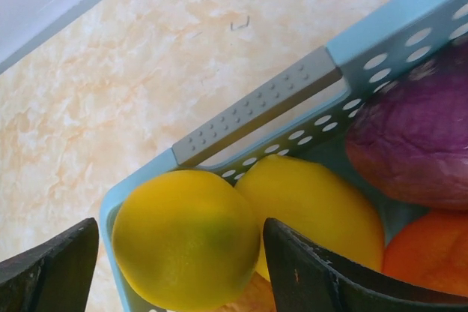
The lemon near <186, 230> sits 4.9 inches from the camera.
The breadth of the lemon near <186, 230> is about 2.4 inches.
